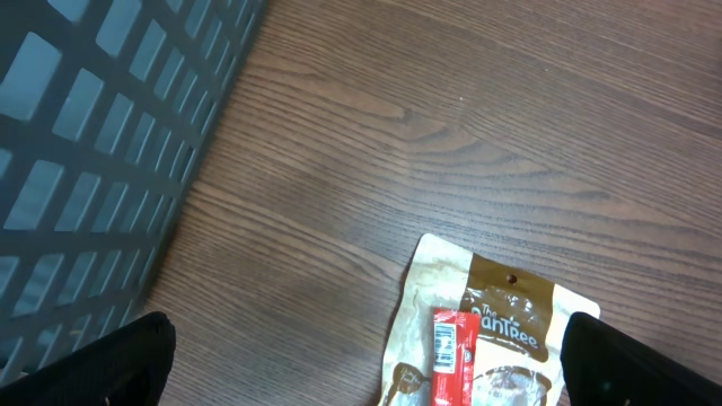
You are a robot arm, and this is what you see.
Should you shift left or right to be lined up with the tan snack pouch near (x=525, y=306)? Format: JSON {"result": "right"}
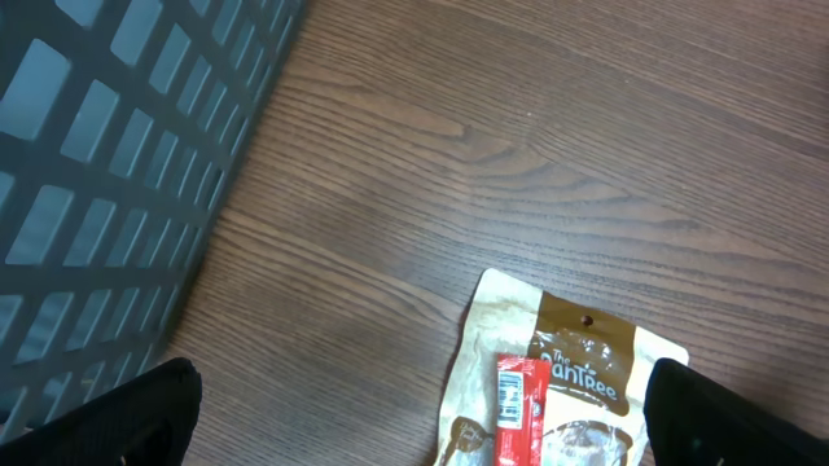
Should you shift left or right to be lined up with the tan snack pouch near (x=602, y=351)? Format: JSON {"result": "right"}
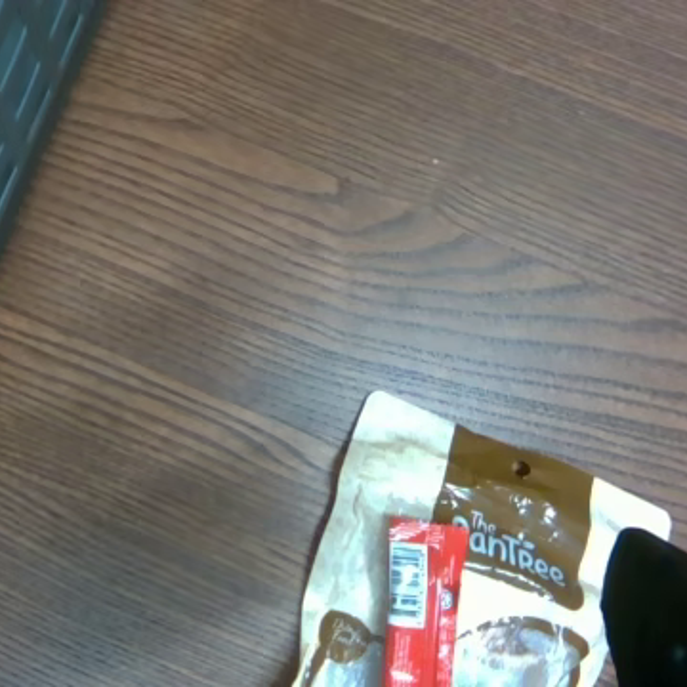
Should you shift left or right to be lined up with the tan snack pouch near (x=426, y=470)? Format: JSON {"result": "right"}
